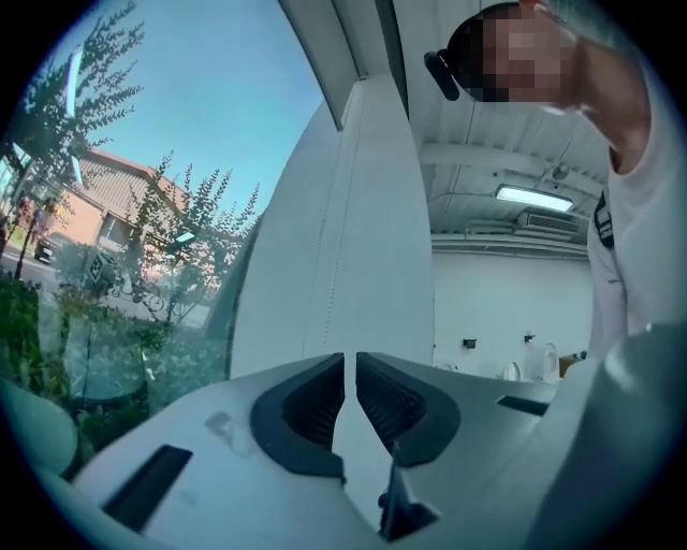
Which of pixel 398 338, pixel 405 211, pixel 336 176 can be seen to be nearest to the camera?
pixel 398 338

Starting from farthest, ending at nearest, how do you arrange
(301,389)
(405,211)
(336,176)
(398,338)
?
(336,176) > (405,211) > (398,338) > (301,389)

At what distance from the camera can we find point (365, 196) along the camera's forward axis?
0.898 feet

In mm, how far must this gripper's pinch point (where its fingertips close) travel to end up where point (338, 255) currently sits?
169

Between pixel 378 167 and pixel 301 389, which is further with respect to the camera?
pixel 378 167

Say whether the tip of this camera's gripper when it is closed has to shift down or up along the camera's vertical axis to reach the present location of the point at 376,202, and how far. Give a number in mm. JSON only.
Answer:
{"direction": "up", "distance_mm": 179}

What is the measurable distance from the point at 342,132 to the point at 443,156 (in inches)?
55.04

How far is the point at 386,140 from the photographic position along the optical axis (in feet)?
1.017

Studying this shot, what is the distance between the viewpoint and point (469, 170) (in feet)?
4.196

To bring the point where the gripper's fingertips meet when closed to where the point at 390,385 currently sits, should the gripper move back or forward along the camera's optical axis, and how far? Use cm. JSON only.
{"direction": "back", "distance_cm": 4.0}

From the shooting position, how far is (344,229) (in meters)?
0.265

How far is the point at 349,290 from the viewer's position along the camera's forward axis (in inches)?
9.25

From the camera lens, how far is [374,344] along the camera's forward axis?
0.206 metres

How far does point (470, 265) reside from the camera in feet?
7.130

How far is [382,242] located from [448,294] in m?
2.556

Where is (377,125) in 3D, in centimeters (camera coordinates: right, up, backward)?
(8.9, 40.2, -33.8)

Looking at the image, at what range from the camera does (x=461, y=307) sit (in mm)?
2103

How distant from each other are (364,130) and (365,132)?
0.014 metres

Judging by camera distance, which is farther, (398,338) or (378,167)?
(378,167)

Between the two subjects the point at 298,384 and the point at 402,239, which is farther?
the point at 402,239

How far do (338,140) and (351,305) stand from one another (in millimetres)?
406

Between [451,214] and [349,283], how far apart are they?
97.88 inches

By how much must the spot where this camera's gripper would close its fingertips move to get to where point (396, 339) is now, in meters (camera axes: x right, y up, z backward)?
(0.062, -0.034, -0.092)

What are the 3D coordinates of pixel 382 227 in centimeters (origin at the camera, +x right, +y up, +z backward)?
(6.1, 7.6, -24.9)

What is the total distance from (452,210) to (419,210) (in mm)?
2301

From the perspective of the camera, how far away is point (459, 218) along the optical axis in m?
2.026

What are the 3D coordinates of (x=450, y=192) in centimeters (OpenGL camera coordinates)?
(129.9, 100.7, -165.5)
